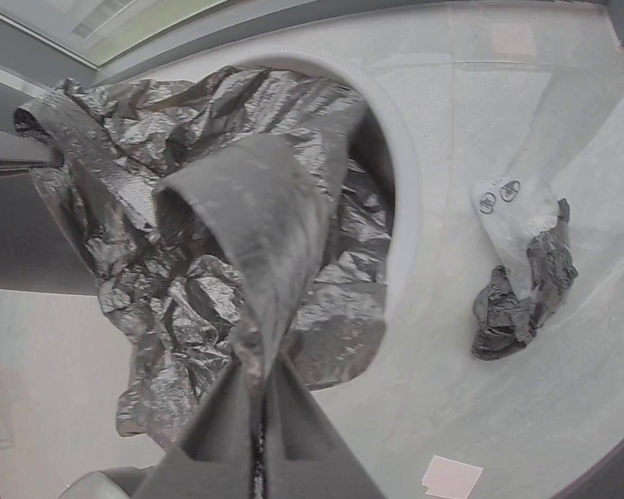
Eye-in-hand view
Operator: Which is closer: the surface at [39, 52], the surface at [10, 37]?
Robot: Depth-wise, of the surface at [39, 52] and the surface at [10, 37], the nearer is the surface at [10, 37].
Operator: I'd like the distance from the camera to the surface at [260, 4].
Robot: From where the picture was taken, the surface at [260, 4] is about 17.0 inches away.
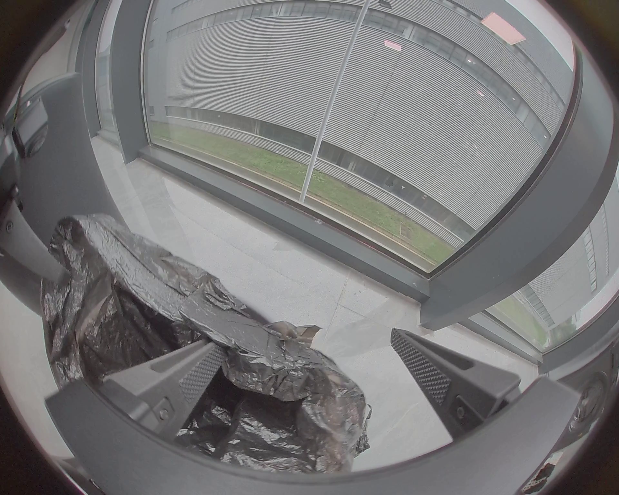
Operator: I'd like the distance from the camera to the surface at [225, 200].
Robot: From where the picture was taken, the surface at [225, 200] is about 20.2 inches away.
